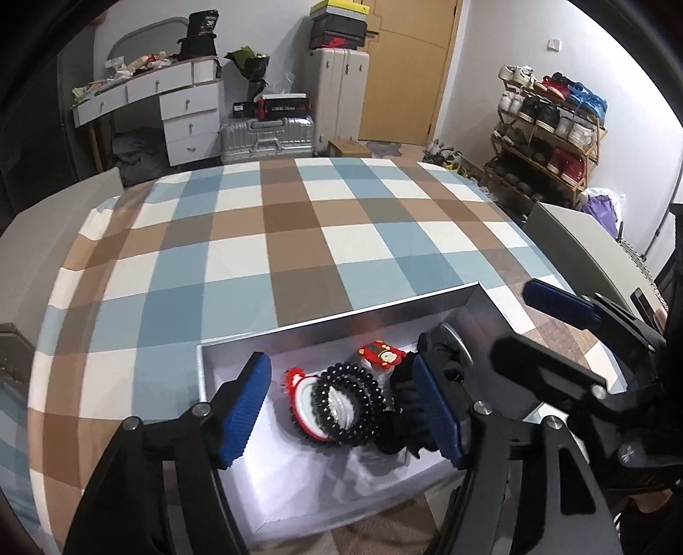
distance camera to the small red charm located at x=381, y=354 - 161 mm
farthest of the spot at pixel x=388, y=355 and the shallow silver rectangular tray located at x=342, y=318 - the spot at pixel x=388, y=355
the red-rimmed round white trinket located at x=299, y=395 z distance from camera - 139 mm
